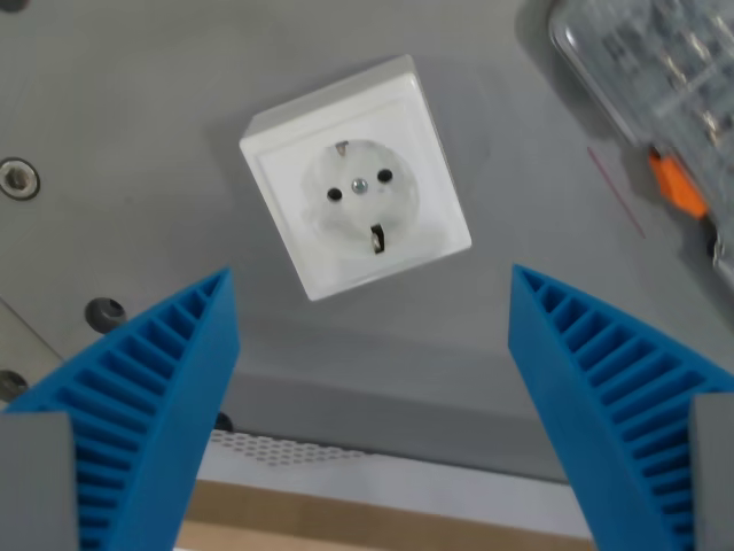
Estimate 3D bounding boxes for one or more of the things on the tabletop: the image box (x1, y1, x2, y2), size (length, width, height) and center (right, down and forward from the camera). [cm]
1. white power socket: [241, 56, 471, 300]; [6.3, 6.0, 5.0]; [-0.3, -3.7, 25.1] cm

